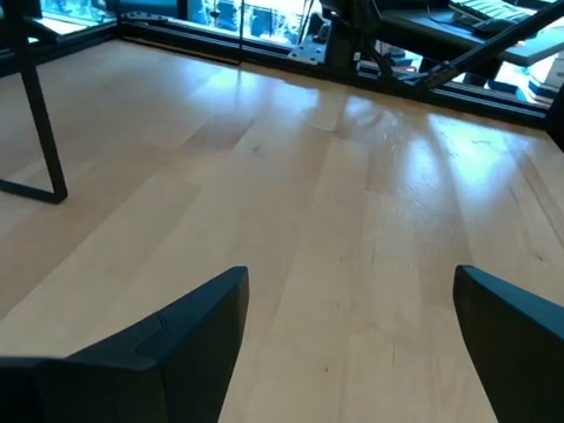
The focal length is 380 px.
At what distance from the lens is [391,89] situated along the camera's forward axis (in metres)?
0.605

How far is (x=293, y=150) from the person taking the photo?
0.413 metres

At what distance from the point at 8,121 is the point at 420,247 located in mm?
402

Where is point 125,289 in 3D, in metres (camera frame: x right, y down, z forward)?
(-0.096, 0.048, 0.241)

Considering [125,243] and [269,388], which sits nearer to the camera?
[269,388]

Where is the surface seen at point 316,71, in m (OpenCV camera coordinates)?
(0.057, -0.228, 0.618)

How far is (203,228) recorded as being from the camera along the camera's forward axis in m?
0.295

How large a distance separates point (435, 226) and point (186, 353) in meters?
0.308

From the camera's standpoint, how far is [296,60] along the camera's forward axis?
620 mm

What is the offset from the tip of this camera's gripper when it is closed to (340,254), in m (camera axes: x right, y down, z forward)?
(0.026, 0.013, 0.182)

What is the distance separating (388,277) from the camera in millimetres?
276

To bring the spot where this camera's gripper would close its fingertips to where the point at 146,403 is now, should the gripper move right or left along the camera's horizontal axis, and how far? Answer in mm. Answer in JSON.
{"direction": "left", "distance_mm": 39}

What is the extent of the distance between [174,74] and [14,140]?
242 mm

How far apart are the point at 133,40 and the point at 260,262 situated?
537 millimetres

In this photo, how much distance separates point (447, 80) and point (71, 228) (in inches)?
22.03

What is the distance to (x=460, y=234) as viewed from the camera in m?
0.330

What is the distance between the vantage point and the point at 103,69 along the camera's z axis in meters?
0.523

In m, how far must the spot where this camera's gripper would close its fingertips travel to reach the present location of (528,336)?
0.049

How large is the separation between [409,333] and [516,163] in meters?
0.348

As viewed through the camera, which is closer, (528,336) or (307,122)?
(528,336)

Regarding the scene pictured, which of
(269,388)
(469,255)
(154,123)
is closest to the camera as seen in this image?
(269,388)

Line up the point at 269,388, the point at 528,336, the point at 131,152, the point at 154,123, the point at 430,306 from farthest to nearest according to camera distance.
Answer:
the point at 154,123 > the point at 131,152 > the point at 430,306 > the point at 269,388 > the point at 528,336

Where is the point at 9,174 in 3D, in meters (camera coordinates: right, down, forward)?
(-0.217, -0.030, 0.320)

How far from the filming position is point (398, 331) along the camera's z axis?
0.779 ft

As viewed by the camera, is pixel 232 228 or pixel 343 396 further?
pixel 232 228

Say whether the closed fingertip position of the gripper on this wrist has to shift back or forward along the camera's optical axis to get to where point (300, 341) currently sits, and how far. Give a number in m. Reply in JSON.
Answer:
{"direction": "forward", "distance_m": 0.116}

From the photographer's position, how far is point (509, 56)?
699 millimetres
